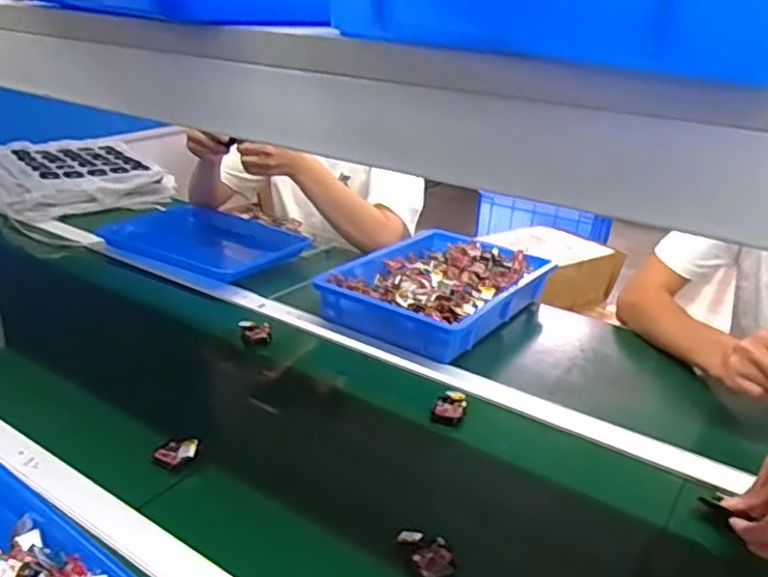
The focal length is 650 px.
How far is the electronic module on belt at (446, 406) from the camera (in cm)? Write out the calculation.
Edge pixels: (430, 408), (467, 408)
True size: about 4.4 cm
Size in pixels = 467 - 430 = 37 px
Distance = focal length * true size / size in pixels = 650 * 4.4 / 37 = 77.3 cm
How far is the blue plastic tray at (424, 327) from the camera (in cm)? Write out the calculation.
Edge pixels: (312, 284), (553, 265)
True size: about 38.8 cm
Size in pixels = sqrt((553 - 312)^2 + (284 - 265)^2) = 242 px
Distance = focal length * true size / size in pixels = 650 * 38.8 / 242 = 104.2 cm
